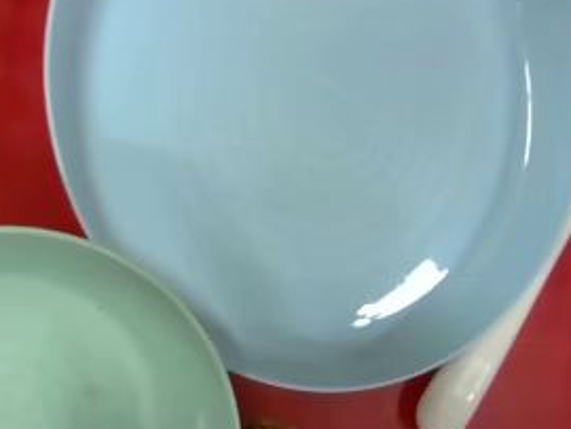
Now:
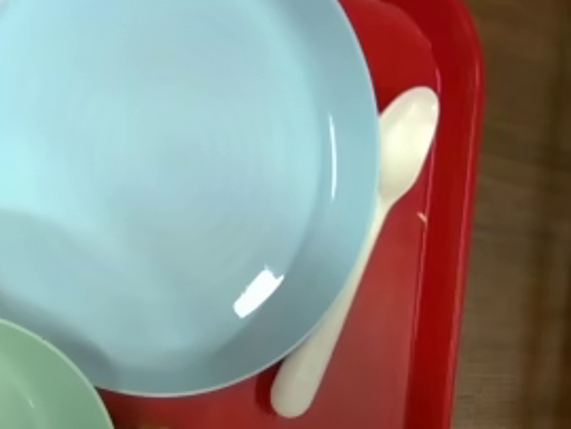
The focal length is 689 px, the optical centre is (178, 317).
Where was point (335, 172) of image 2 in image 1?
[528, 150]
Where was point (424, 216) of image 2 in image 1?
out of view
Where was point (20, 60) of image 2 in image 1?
out of view
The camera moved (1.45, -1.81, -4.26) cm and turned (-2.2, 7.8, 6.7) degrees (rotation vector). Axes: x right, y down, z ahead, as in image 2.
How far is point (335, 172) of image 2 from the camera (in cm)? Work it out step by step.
Same point in image 1: (528, 150)
Lens distortion: small
With the camera's turn undone = (528, 150) rotated by (2.2, -7.8, -6.7) degrees = (398, 99)
Parallax in y = 99 − 172 = -73 px
Pixels from centre = 99 − 317 = -218 px
Depth = (focal length × move down − pixels from centre × move ahead) / parallax = (689 × (-1.81) − (-218) × (-4.26)) / (-73) = (-1247.09 − 928.68) / (-73) = -2175.77 / (-73) = 29.8 cm
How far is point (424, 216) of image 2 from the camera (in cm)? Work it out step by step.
Same point in image 1: out of view, so can't triangulate
Estimated depth ≈ 33.1 cm
